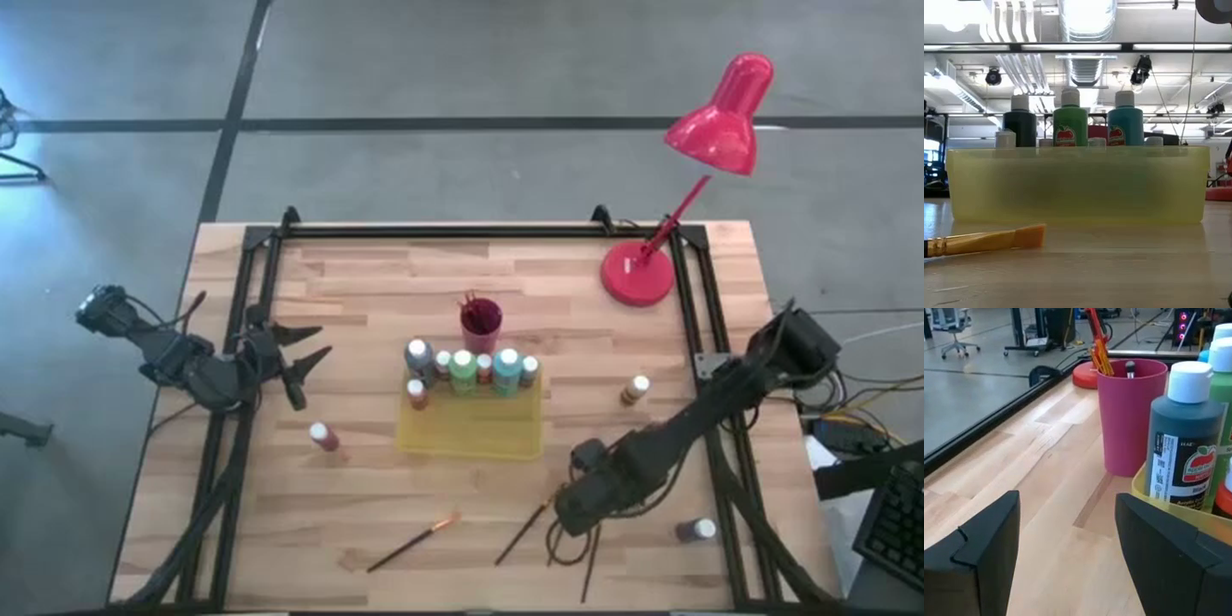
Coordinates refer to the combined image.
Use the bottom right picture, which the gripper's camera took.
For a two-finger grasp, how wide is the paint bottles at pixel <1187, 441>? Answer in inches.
1.9

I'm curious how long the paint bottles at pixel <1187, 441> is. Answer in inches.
4.2

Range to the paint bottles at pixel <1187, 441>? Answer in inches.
8.2

